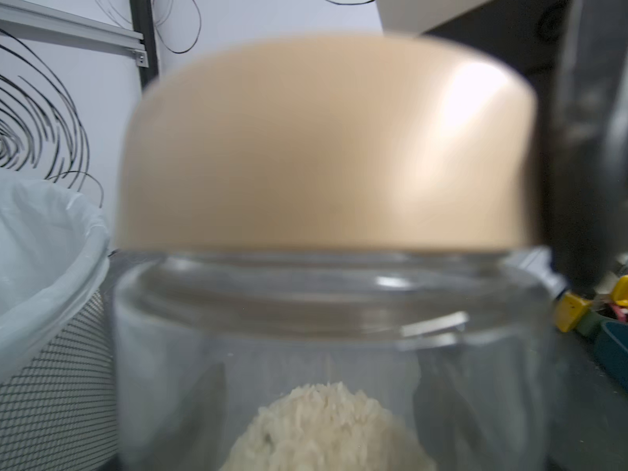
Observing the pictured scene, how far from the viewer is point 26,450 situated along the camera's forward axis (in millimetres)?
134

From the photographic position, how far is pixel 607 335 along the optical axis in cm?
49.8

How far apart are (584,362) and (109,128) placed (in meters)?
1.097

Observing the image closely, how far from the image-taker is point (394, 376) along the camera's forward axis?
18.2 cm

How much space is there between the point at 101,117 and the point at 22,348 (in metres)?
0.639

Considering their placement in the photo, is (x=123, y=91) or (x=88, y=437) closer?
(x=88, y=437)

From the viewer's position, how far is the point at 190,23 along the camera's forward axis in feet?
1.965

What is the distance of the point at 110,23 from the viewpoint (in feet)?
1.835

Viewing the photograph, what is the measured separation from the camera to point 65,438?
15.8 centimetres

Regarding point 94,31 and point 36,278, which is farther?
point 94,31

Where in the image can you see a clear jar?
[320, 326]

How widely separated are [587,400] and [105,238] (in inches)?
27.76

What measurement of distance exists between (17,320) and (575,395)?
69.6 cm

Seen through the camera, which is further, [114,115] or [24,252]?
[114,115]

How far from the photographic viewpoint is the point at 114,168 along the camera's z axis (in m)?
0.631

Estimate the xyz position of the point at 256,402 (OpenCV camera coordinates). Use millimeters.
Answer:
(-17, 46, 78)

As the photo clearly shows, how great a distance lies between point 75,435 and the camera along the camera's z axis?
0.545ft

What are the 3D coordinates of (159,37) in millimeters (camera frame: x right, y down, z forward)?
(-355, -428, 628)
